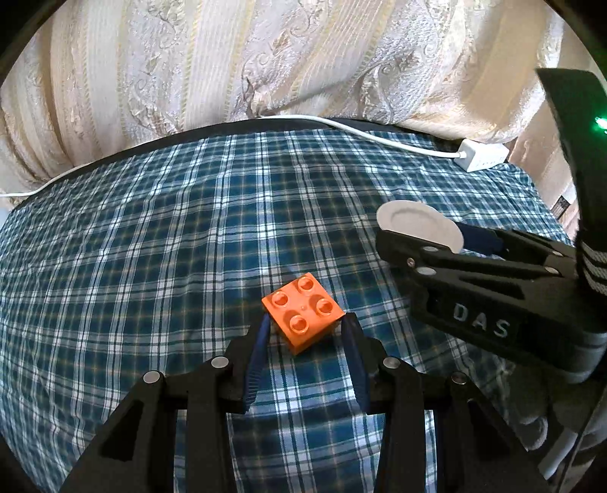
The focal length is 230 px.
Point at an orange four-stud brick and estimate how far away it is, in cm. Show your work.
Pixel: (302, 313)
Edge pixels: (288, 283), (321, 337)
Apparent size = sqrt((321 - 288)^2 + (337 - 283)^2) = 63 px
Real size ≈ 3.2 cm
Depth = focal length * real size / apparent size = 230 * 3.2 / 63 = 11.7 cm
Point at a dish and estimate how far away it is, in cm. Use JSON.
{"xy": [417, 224], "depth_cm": 15.0}
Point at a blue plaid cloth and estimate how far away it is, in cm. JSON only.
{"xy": [152, 247], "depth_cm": 15.8}
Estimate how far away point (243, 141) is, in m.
0.258
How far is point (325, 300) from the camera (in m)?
0.115
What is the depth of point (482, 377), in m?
0.111
